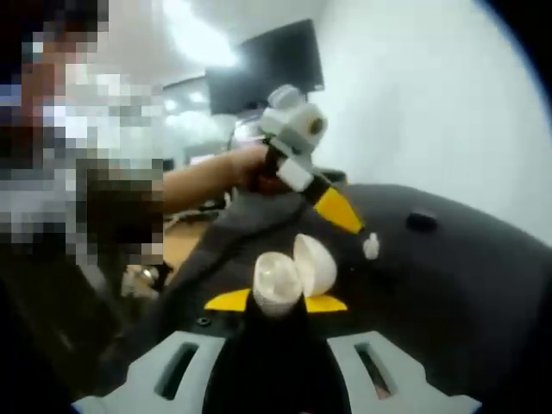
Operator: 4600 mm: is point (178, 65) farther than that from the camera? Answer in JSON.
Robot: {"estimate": false}
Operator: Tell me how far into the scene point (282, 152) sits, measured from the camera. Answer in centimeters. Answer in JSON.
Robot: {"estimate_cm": 18.6}
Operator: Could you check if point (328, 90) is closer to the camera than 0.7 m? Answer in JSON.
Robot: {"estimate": false}
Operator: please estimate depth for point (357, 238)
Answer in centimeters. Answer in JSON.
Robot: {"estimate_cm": 21.9}
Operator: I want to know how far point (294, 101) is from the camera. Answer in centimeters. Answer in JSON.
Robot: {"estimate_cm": 19.4}
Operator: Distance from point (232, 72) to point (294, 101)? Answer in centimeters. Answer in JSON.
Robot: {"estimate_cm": 80.5}
